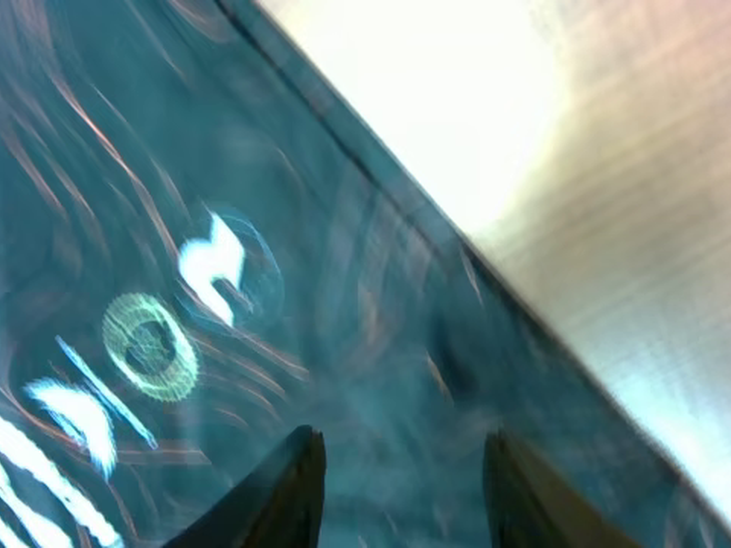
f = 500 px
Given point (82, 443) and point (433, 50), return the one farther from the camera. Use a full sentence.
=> Between point (82, 443) and point (433, 50), the one lying at greater depth is point (82, 443).
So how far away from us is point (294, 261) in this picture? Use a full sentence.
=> From the viewpoint of this photo, point (294, 261) is 191 mm away.
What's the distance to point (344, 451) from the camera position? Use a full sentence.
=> Looking through the camera, point (344, 451) is about 206 mm away.
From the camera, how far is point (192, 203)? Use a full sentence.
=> From where the picture was taken, point (192, 203) is about 197 mm away.
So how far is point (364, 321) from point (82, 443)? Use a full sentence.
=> A straight line from point (364, 321) to point (82, 443) would be 155 mm long.
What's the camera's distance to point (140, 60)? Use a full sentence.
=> In camera coordinates, point (140, 60) has a depth of 189 mm.
